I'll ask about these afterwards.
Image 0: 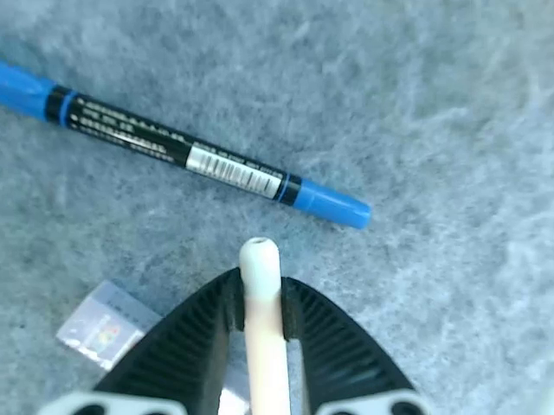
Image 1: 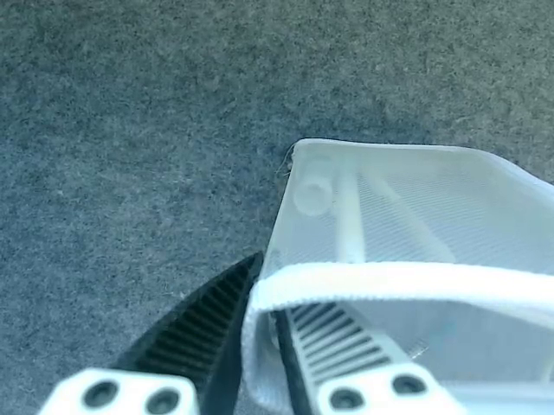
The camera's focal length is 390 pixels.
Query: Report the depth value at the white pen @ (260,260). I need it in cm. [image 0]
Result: 11.4 centimeters
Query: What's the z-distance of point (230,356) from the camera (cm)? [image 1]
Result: 9.4 centimeters
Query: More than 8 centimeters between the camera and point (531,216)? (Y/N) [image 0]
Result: Y
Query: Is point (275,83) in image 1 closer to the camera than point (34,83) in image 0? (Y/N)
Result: N
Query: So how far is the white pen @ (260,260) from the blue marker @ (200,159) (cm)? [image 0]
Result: 3.5 centimeters
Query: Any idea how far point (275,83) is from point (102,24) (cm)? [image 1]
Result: 12.0 centimeters
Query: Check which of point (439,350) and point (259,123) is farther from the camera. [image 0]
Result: point (439,350)
